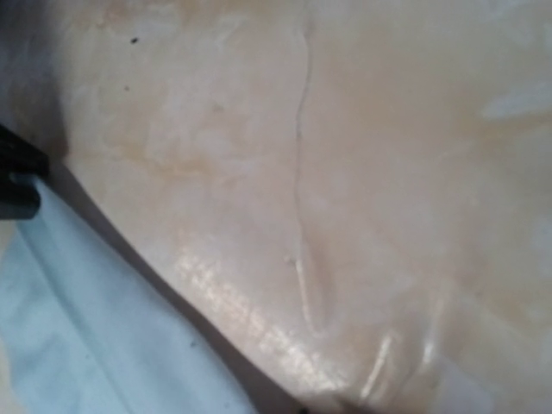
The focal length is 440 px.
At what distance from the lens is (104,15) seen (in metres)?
0.149

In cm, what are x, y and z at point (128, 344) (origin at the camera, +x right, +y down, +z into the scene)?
(-4.2, 4.0, 12.2)

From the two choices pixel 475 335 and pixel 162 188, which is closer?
pixel 475 335

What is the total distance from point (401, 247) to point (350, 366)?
29 millimetres

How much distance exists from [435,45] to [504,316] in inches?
2.41

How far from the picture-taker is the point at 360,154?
0.099 metres

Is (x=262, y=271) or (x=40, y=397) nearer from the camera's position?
(x=262, y=271)

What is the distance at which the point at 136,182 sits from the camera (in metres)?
0.130

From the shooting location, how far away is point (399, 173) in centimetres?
9.5

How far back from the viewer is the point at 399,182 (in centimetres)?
9.5

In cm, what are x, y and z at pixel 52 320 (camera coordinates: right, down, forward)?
(-7.6, 3.9, 14.0)

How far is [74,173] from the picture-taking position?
0.473ft

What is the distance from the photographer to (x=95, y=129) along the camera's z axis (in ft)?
0.466

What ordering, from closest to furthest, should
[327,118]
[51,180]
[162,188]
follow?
1. [327,118]
2. [162,188]
3. [51,180]

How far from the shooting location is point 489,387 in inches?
3.16

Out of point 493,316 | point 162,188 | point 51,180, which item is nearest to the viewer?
point 493,316

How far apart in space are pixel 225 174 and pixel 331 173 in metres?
0.029

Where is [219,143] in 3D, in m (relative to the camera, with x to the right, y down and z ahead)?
(-0.014, -0.017, 0.118)

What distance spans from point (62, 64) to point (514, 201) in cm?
16.0

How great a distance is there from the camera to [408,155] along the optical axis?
0.094 m

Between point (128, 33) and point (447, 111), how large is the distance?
0.108 meters

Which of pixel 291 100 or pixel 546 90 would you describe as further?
pixel 291 100

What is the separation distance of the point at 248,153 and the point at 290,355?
0.051 meters
